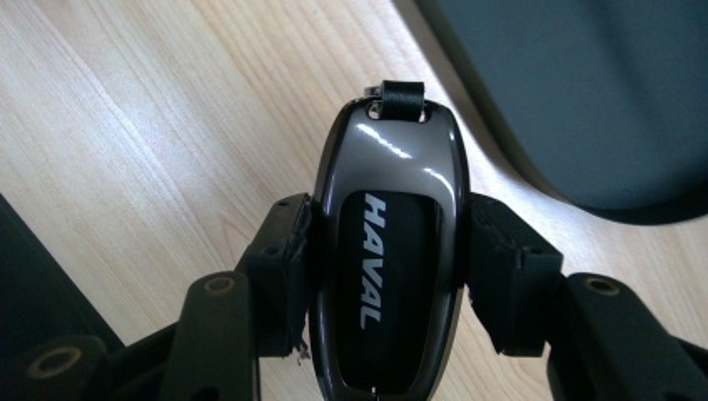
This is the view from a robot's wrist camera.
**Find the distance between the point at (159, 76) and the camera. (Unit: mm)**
195 mm.

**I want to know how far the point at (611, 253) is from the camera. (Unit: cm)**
20.3 cm.

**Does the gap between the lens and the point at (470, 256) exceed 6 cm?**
Yes.

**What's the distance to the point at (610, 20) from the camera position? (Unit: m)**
0.182 m.

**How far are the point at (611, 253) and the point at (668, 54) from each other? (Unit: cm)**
10.7 cm.

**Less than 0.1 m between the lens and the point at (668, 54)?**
No.

